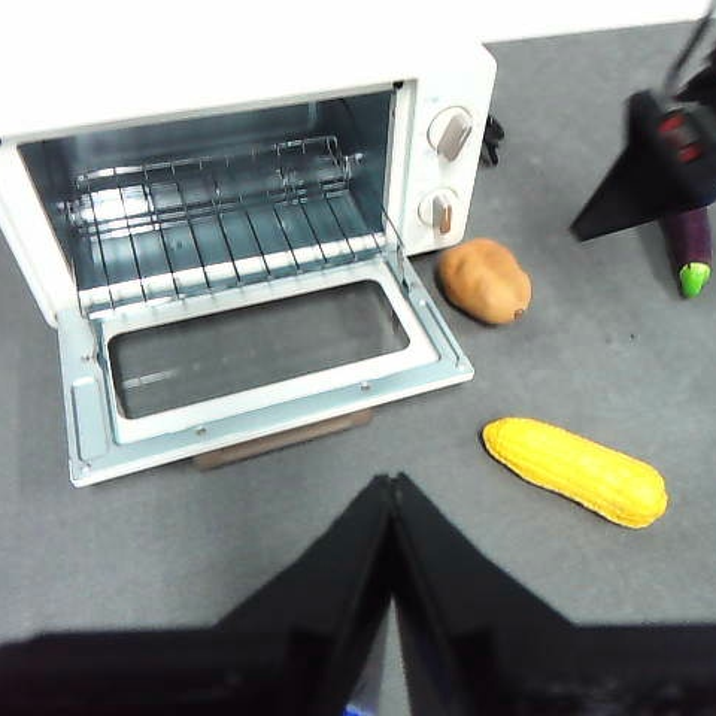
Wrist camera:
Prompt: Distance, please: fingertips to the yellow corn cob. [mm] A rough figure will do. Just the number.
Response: 383

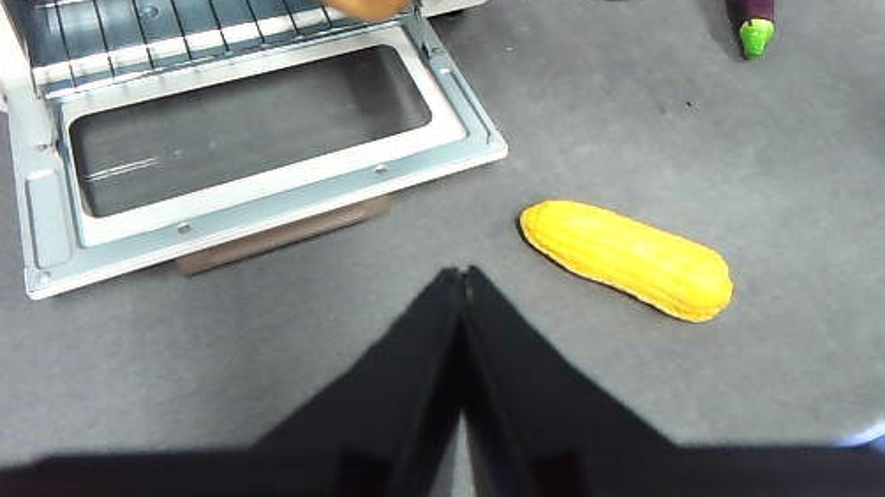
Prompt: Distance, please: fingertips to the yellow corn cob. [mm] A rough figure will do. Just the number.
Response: 382

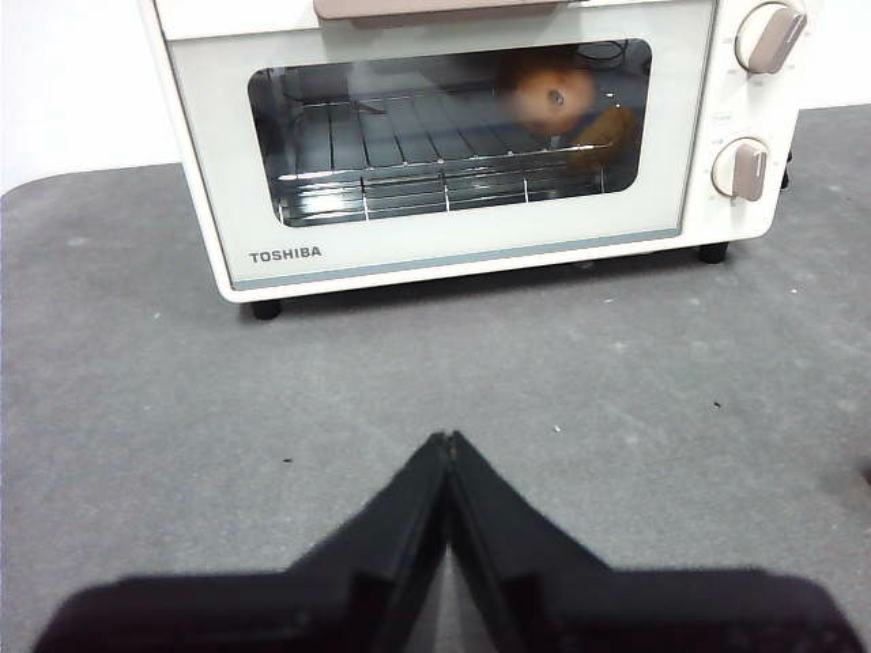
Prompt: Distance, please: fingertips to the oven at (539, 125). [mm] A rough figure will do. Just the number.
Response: 277

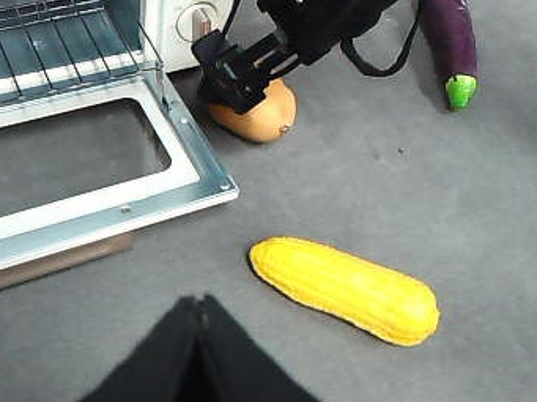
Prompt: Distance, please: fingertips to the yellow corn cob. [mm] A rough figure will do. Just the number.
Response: 383

